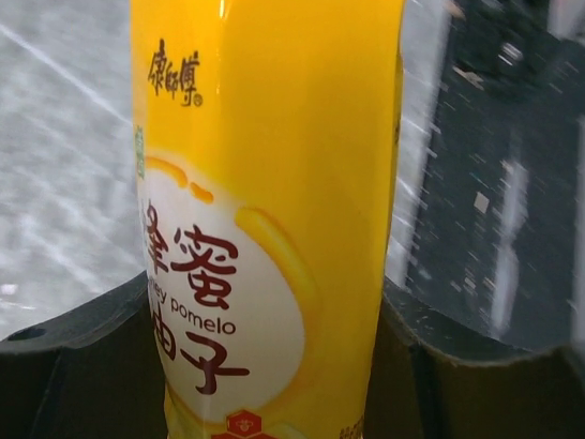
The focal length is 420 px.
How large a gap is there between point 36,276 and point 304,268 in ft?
0.90

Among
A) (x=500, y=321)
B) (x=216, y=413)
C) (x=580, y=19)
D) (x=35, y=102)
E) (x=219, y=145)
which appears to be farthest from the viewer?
(x=580, y=19)

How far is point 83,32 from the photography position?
0.33m

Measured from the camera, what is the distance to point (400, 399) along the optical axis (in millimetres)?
79

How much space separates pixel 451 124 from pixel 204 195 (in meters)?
0.30

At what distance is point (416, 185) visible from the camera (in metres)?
0.31

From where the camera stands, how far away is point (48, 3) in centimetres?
33.0

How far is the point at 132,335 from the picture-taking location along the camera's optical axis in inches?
3.51

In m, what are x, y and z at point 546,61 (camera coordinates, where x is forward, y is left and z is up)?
(0.333, -0.204, 0.127)

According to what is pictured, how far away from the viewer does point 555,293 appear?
288 millimetres

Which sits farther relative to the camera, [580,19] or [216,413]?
[580,19]

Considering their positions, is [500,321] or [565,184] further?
[565,184]

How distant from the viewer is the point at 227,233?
0.214 ft

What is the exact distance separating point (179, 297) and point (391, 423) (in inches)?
1.94

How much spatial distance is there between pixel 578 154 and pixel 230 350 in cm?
33.9

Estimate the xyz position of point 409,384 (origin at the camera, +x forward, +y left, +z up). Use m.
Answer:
(0.073, -0.020, -0.028)

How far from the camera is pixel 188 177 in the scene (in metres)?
0.06

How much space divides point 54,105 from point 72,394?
0.30m

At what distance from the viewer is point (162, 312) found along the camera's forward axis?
82 mm

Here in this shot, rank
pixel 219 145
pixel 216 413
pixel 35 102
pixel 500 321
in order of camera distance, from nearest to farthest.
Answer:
pixel 219 145
pixel 216 413
pixel 500 321
pixel 35 102

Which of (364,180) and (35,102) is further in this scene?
(35,102)

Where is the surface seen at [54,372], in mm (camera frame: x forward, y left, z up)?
(60, 34, -22)

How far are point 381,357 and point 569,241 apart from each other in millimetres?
272
